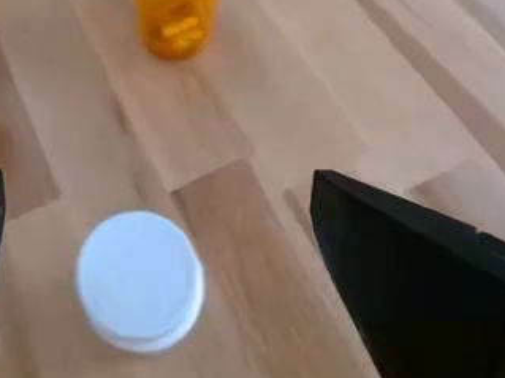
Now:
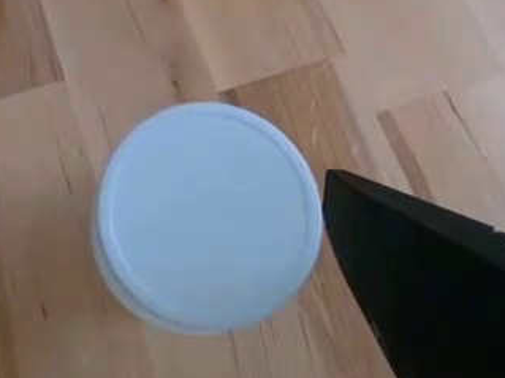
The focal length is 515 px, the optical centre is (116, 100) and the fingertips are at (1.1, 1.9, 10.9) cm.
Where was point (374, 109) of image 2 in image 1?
[280, 189]
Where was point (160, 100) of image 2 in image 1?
[127, 202]
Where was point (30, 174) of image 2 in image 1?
[42, 269]
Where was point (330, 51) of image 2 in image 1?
[244, 152]
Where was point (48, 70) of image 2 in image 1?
[49, 192]
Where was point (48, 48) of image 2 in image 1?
[47, 175]
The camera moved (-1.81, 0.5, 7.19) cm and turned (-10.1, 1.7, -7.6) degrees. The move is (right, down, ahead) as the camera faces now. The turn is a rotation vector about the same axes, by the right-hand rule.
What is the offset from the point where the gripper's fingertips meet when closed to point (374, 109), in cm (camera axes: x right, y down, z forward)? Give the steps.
In image 1: (280, 189)
Lens distortion: small
Without the rotation = (280, 189) rotated by (10.1, -1.7, 7.6) degrees = (254, 116)
Disparity in x = 254 - 374 = -120 px
Pixels from centre = 254 - 116 = 138 px
Depth = (focal length * move right - pixels from centre * move ahead) / disparity = (515 * (-1.81) - 138 * 7.19) / (-120) = (-932.15 - 992.22) / (-120) = -1924.37 / (-120) = 16.0 cm
Right of the camera = (x - centre x) * depth / focal length = (374 - 116) * 16.0 / 515 = 8.0 cm
Down from the camera = (y - centre y) * depth / focal length = (109 - 100) * 16.0 / 515 = 0.3 cm
From the fingertips = (right, down, depth) - fingertips = (8.0, 0.3, 16.0) - (1.1, 1.9, 10.9) = (6.9, -1.6, 5.1) cm
Between the fingers? no
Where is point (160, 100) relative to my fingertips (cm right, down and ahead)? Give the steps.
In image 1: (127, 202)
Lens distortion: small
Without the rotation = (127, 202) rotated by (10.1, -1.7, 7.6) degrees = (104, 110)
Disparity in x = 104 - 160 = -56 px
Pixels from centre = 104 - 116 = -12 px
Depth = (focal length * move right - pixels from centre * move ahead) / disparity = (515 * (-1.81) - (-12) * 7.19) / (-56) = (-932.15 - (-86.28)) / (-56) = -845.87 / (-56) = 15.1 cm
Right of the camera = (x - centre x) * depth / focal length = (160 - 116) * 15.1 / 515 = 1.3 cm
Down from the camera = (y - centre y) * depth / focal length = (100 - 100) * 15.1 / 515 = 0.0 cm
From the fingertips = (right, down, depth) - fingertips = (1.3, 0.0, 15.1) - (1.1, 1.9, 10.9) = (0.2, -1.9, 4.2) cm
Between the fingers? no
